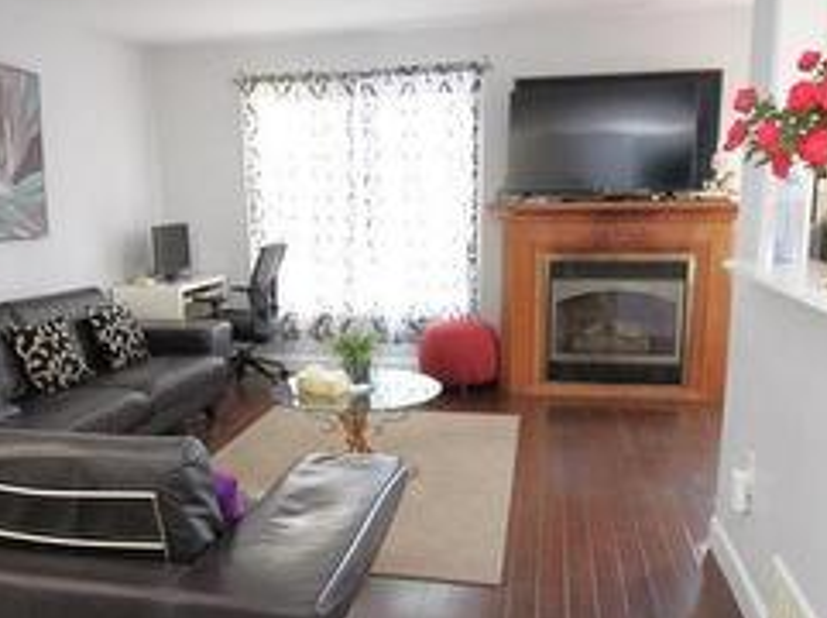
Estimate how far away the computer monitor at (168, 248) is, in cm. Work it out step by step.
Opposite edges: (171, 222), (171, 281)
Real span ≈ 41.5 cm
Span in pixels = 281 − 222 = 59 px
Focal length ≈ 790 px
Distance from the camera = focal length × real span / span in pixels = 790 × 41.5 / 59 = 555.7 cm
